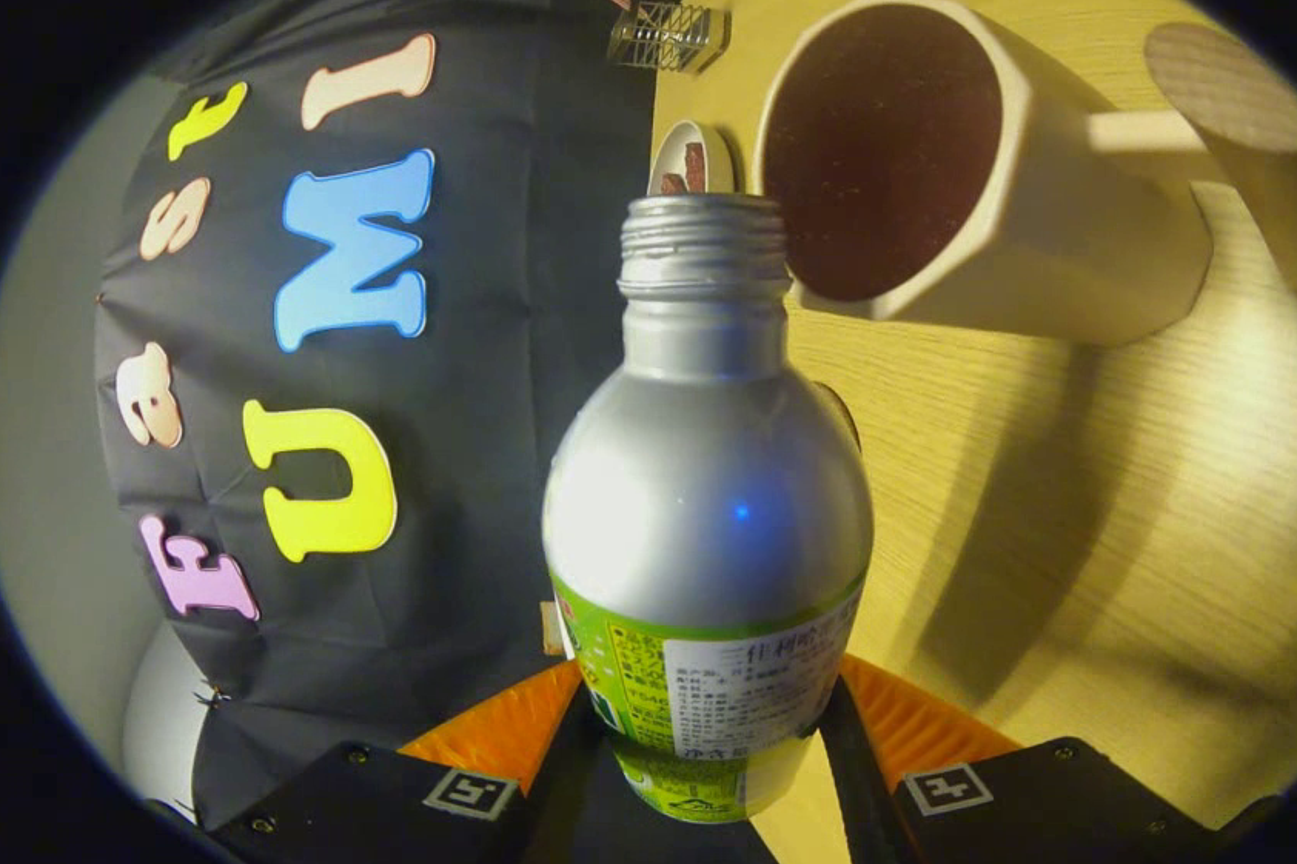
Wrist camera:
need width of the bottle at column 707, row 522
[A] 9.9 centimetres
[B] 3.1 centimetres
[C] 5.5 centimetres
[C] 5.5 centimetres
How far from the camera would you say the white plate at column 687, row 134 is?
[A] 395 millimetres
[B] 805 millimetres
[A] 395 millimetres
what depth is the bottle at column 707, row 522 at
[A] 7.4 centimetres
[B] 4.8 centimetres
[A] 7.4 centimetres
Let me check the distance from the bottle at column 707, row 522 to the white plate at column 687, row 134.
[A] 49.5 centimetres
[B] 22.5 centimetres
[A] 49.5 centimetres
